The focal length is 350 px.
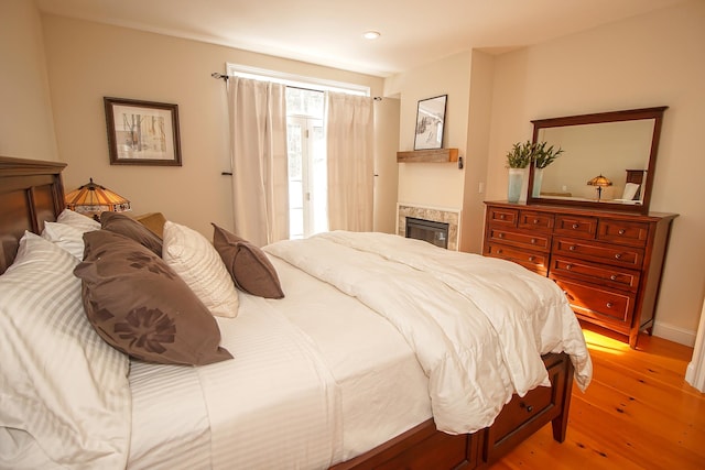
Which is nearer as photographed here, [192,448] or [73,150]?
[192,448]

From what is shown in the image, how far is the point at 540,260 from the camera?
3.20m

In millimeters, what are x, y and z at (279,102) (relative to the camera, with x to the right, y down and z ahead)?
(-804, -1451, 3791)

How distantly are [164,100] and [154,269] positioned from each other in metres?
2.93

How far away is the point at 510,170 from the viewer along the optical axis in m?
3.56

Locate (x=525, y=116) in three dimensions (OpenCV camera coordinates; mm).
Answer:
(1846, -1266, 3674)

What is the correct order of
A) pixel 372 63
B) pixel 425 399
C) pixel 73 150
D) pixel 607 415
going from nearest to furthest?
pixel 425 399 → pixel 607 415 → pixel 73 150 → pixel 372 63

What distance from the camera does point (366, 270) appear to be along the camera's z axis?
66.6 inches

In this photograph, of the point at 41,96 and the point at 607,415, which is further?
the point at 41,96

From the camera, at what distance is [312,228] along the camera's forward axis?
4.35 meters

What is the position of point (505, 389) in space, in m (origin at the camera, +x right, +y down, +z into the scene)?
(0.57, 0.57, 1.28)

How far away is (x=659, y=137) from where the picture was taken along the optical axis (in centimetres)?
279

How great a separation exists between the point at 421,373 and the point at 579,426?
137cm

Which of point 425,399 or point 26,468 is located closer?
point 26,468

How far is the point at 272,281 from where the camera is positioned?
1.54 metres

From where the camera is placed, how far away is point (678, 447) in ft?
5.77

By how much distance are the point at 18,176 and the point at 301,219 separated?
3114 millimetres

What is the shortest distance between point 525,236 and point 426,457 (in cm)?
259

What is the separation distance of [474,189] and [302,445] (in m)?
3.54

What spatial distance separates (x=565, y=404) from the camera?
1.77 meters

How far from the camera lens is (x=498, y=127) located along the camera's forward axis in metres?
3.92

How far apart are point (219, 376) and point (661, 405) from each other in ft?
8.39

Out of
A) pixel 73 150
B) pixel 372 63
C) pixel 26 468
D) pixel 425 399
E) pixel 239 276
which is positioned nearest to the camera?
pixel 26 468
